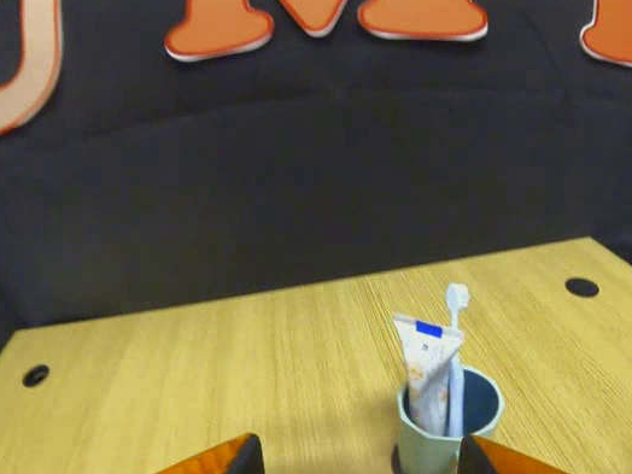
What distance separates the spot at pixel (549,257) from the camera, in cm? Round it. Maybe 57 cm.
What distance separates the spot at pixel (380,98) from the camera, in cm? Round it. Maybe 42 cm.
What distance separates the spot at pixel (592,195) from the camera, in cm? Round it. Maybe 49 cm.
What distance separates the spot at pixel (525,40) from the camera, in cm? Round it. Maybe 37 cm.
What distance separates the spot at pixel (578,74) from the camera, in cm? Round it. Maybe 39 cm.
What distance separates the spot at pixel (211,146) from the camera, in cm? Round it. Maybe 43 cm.
